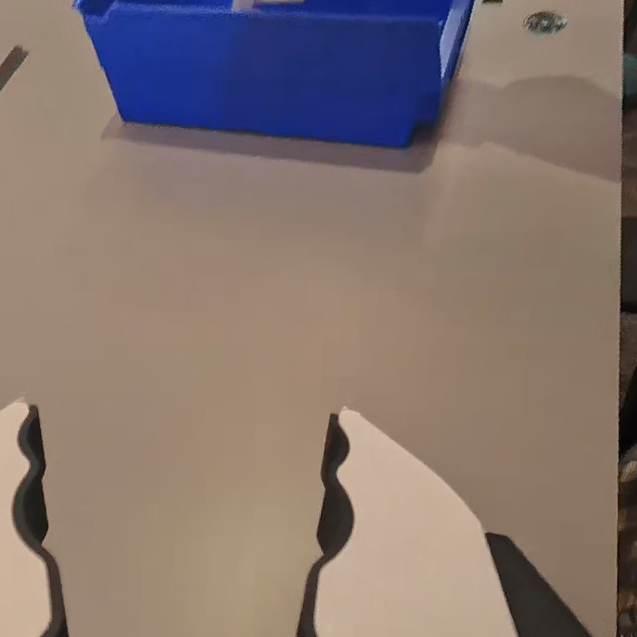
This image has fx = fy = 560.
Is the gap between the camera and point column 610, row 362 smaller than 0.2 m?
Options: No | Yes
No
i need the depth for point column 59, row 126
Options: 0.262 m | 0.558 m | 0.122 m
0.558 m
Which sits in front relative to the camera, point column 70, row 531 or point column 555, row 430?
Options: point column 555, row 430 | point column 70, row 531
point column 70, row 531
